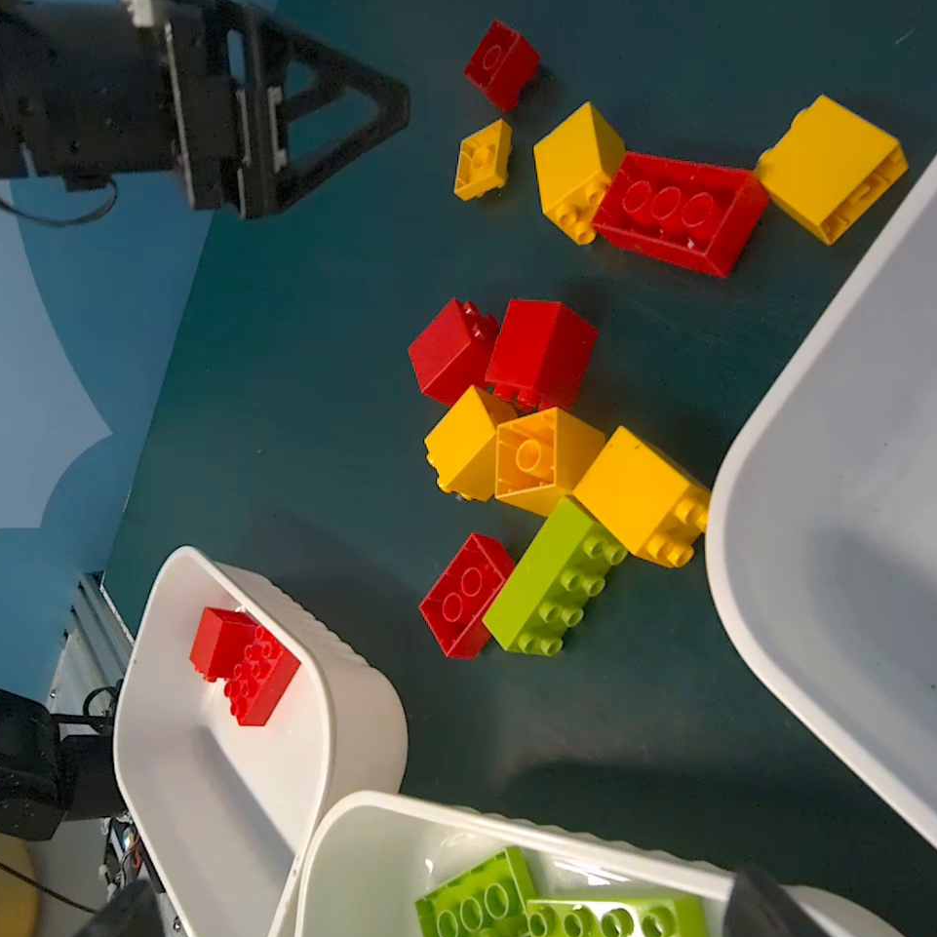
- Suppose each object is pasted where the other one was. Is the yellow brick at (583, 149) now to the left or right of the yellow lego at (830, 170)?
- Right.
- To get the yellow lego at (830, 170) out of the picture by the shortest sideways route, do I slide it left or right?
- Right.
